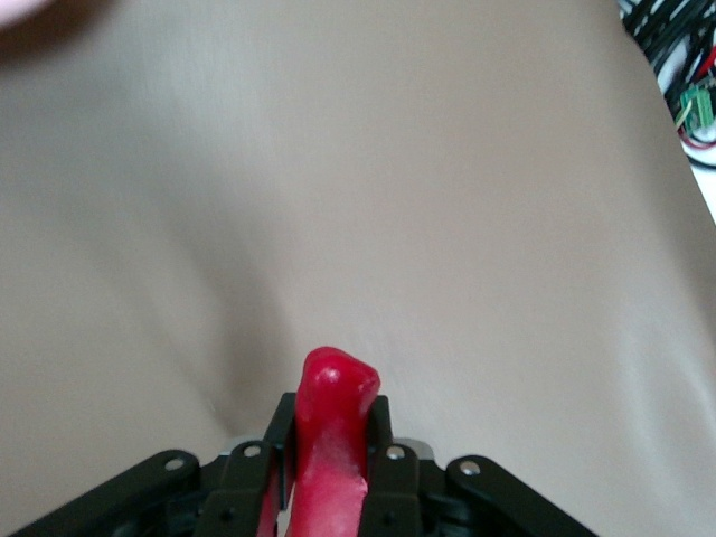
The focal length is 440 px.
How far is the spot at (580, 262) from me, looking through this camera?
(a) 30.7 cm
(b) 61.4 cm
a
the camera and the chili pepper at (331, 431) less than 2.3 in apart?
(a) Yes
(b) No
b
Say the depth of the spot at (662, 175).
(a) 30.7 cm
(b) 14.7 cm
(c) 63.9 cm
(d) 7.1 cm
a
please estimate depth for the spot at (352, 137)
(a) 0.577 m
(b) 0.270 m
b
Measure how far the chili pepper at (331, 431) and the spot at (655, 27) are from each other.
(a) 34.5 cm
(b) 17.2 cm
a
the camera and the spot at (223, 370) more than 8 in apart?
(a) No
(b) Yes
b
